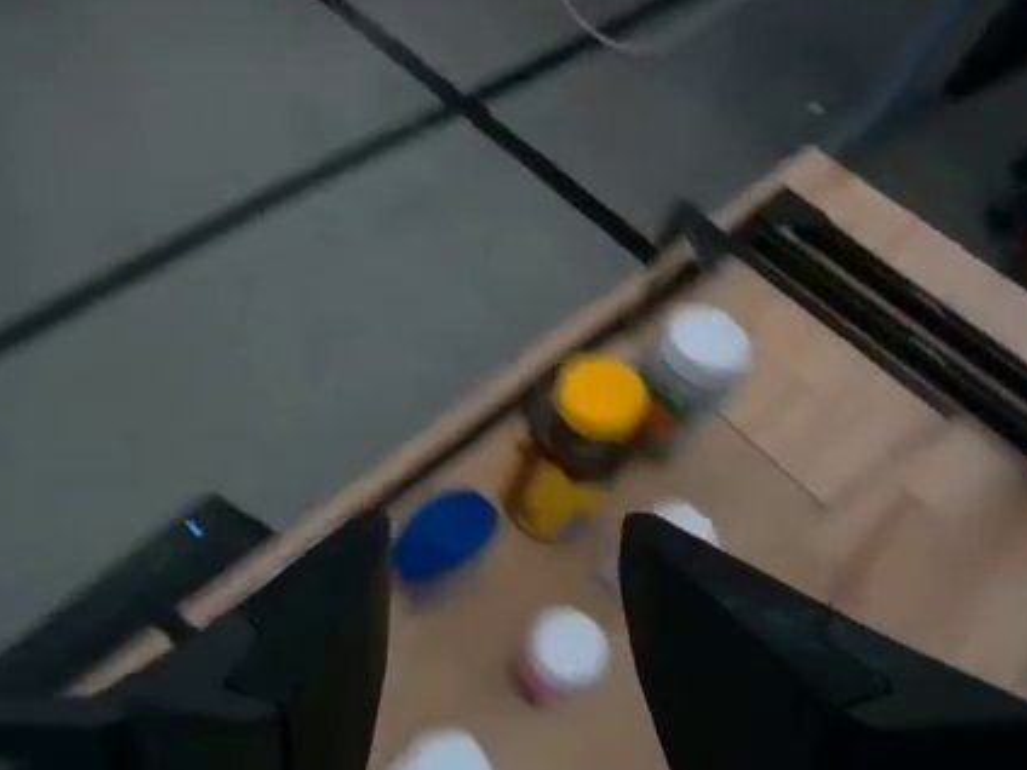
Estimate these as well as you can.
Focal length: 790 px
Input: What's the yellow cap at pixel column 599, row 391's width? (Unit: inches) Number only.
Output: 2.0
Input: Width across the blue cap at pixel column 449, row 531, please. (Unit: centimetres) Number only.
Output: 3.7
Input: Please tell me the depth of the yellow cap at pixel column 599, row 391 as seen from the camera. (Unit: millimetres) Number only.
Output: 435
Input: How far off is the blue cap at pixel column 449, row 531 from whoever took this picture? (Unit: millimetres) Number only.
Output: 426
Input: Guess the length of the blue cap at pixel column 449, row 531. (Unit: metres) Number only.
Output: 0.064
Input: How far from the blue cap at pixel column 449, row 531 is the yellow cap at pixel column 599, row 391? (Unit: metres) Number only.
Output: 0.113
